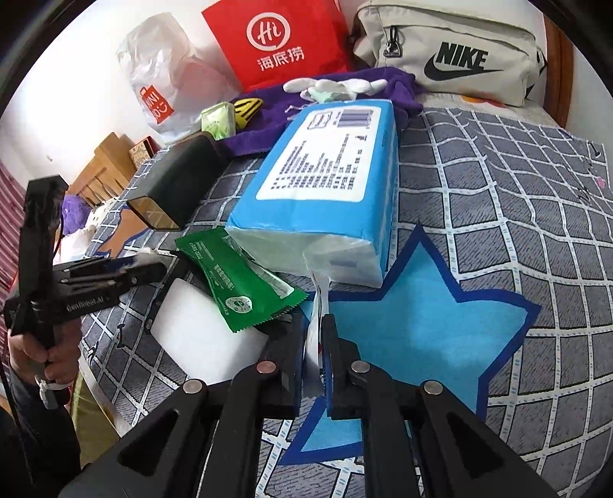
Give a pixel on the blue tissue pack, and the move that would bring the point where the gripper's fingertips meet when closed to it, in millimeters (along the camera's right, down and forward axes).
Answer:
(326,184), offset (7, -78, -7)

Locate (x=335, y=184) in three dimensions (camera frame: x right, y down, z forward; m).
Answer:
(0.013, -0.040, 0.121)

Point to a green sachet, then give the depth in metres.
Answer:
[238,283], 0.152 metres

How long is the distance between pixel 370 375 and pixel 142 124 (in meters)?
1.021

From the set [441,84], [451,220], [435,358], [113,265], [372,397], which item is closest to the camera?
[372,397]

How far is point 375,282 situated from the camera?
0.136 metres

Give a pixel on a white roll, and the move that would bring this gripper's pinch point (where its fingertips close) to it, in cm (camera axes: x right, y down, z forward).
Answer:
(199, 329), offset (-6.8, 0.5, -0.2)

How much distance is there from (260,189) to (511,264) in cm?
16.4

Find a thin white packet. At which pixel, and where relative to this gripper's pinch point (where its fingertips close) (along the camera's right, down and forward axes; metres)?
[315, 333], offset (0.001, -0.002, -0.020)

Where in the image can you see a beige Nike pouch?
[452,57]

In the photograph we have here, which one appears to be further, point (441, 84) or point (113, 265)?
point (441, 84)

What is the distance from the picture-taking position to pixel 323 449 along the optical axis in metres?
0.097

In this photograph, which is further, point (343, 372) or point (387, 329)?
point (387, 329)

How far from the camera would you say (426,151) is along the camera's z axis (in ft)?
0.654

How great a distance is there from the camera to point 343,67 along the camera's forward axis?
12.30 inches

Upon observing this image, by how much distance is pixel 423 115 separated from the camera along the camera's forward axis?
233 mm

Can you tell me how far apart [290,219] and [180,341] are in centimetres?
10.3

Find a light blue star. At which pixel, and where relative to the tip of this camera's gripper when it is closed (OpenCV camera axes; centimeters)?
(428,321), offset (6.6, -0.2, -1.0)

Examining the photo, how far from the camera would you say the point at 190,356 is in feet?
0.397

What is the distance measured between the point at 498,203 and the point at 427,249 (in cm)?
7.2

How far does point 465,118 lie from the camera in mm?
216

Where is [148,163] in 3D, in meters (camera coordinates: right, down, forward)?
(-0.404, -0.241, 0.448)

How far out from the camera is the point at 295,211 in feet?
0.392
